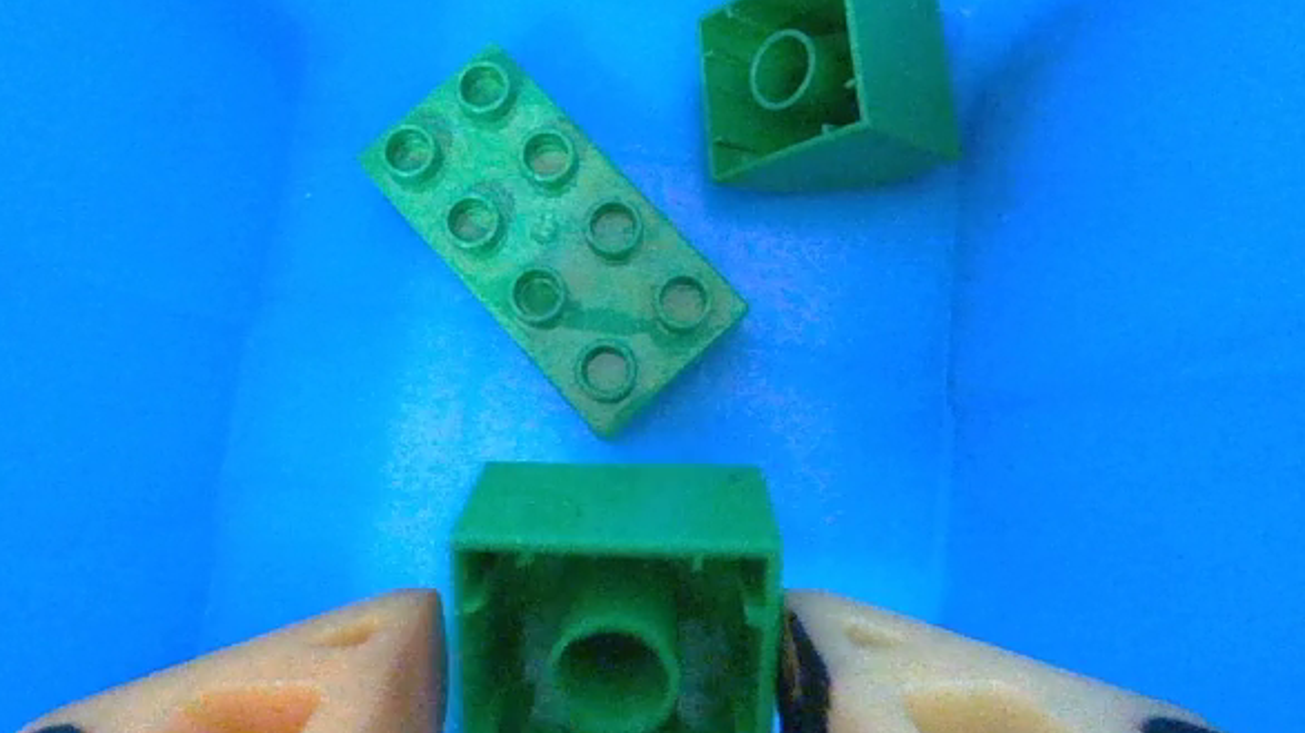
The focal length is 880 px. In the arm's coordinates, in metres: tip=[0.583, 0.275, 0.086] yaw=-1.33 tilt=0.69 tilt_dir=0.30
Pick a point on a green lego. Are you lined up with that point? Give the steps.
Green lego: at (613, 587)
Spot straight below the gripper: (609, 636)
Gap right in the picture: about 0.001 m
Gap up in the picture: about 0.005 m
Picture right, in the arm's axes = (cos(yaw), sin(yaw)) = (cos(-1.33), sin(-1.33)) = (0.238, -0.971)
Picture up, in the arm's axes = (-sin(yaw), cos(yaw)) = (0.971, 0.238)
Move = gap right * picture right + gap up * picture up = 0.001 * (0.238, -0.971) + 0.005 * (0.971, 0.238) = (0.005, 0.000) m
Goal = tip + move = (0.583, 0.275) + (0.005, 0.000) = (0.588, 0.275) m
Distance to move = sqrt(0.005^2 + 0.000^2) = 0.005 m
Lined up (within 0.02 m)? 0.005 < 0.02, so yes
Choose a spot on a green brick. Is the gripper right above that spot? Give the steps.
Green brick: at (584, 270)
Spot straight below the gripper: (609, 636)
Gap right in the picture: about -0.005 m
Gap up in the picture: about 0.050 m
Picture right, in the arm's axes = (cos(yaw), sin(yaw)) = (cos(-1.33), sin(-1.33)) = (0.238, -0.971)
Picture up, in the arm's axes = (-sin(yaw), cos(yaw)) = (0.971, 0.238)
Move = gap right * picture right + gap up * picture up = -0.005 * (0.238, -0.971) + 0.050 * (0.971, 0.238) = (0.047, 0.017) m
Goal = tip + move = (0.583, 0.275) + (0.047, 0.017) = (0.630, 0.292) m
Distance to move = sqrt(0.047^2 + 0.017^2) = 0.050 m
Lined up (within 0.02 m)? 0.050 >= 0.02, so no
